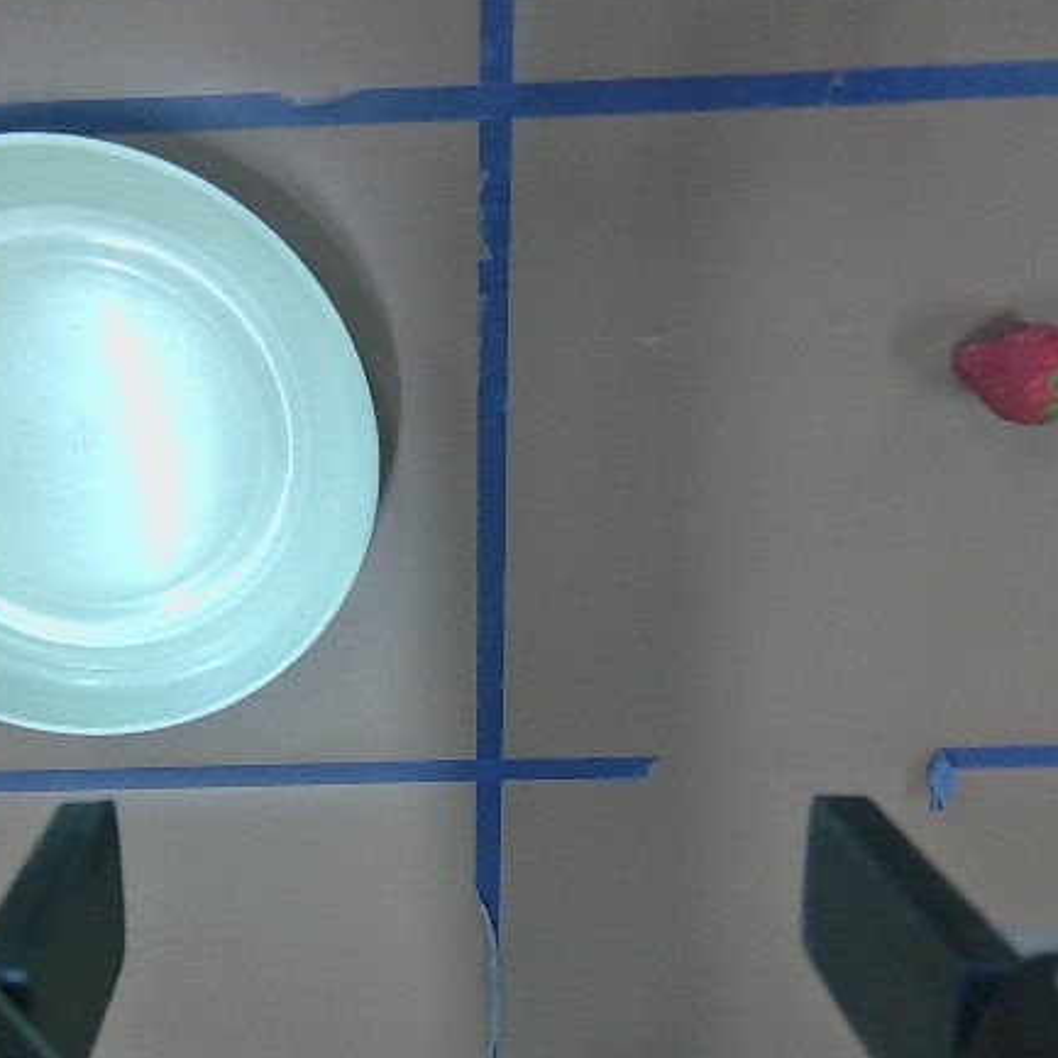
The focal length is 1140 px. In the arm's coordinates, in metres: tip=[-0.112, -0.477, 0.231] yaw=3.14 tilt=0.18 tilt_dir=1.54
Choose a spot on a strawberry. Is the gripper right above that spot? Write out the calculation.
Strawberry: pixel (1025, 370)
Where the gripper would land: (430, 397)
Gap right in the picture ≈ 0.178 m
Gap up in the picture ≈ 0.011 m
Picture right, in the arm's axes = (cos(yaw), sin(yaw)) = (cos(3.14), sin(3.14)) = (-1.000, 0.002)
Picture up, in the arm's axes = (-sin(yaw), cos(yaw)) = (-0.002, -1.000)
Move = gap right × picture right + gap up × picture up = 0.178 × (-1.000, 0.002) + 0.011 × (-0.002, -1.000) = (-0.178, -0.011) m
New position = tip + move = (-0.112, -0.477) + (-0.178, -0.011) = (-0.290, -0.488) m
Distance to move = √((-0.178)² + (-0.011)²) = 0.178 m
Lined up (within 0.02 m)? 0.178 ≥ 0.02, so no
